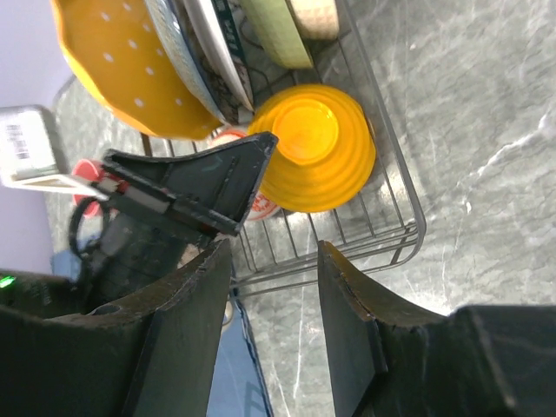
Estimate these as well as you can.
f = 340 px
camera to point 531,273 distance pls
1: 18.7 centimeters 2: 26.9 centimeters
2: 26.9 centimeters
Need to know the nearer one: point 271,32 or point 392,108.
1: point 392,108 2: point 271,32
2: point 271,32
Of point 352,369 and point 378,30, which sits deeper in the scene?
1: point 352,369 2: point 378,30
2: point 378,30
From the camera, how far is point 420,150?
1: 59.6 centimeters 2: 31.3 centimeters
2: 31.3 centimeters
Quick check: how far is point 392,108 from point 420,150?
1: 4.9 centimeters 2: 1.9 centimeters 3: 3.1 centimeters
1: 4.9 centimeters
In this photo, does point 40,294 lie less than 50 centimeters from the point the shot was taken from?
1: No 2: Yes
2: Yes
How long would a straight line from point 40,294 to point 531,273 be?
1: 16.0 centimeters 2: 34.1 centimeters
2: 34.1 centimeters
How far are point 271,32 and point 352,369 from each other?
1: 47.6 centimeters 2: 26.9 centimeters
2: 26.9 centimeters
